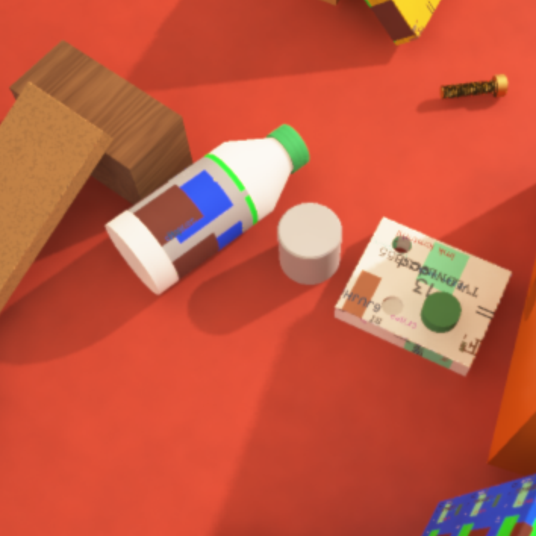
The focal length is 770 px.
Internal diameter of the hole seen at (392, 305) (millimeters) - 14 mm
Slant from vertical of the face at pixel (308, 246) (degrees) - 90°
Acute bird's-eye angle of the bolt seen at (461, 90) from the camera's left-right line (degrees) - 7°
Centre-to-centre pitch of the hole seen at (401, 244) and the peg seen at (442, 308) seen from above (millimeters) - 54 mm
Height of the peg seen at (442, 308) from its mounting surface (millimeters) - 10 mm
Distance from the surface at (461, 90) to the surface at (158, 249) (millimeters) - 251 mm
